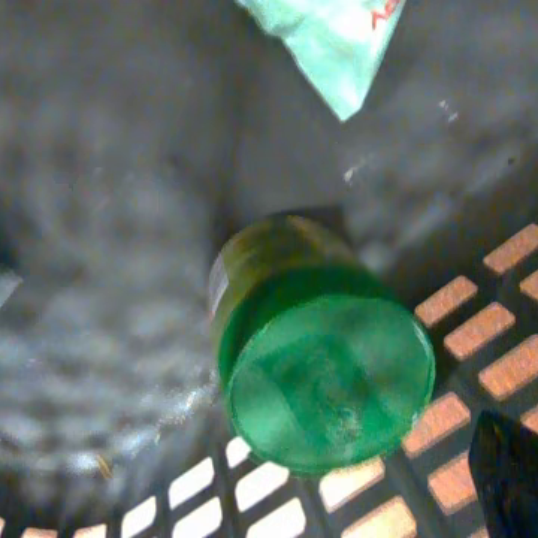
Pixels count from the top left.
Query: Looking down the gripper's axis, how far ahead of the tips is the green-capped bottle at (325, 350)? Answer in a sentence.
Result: The remaining forward travel before the fingers are even with the green-capped bottle at (325, 350) is 5.2 cm.
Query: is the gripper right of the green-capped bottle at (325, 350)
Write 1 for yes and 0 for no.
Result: 0
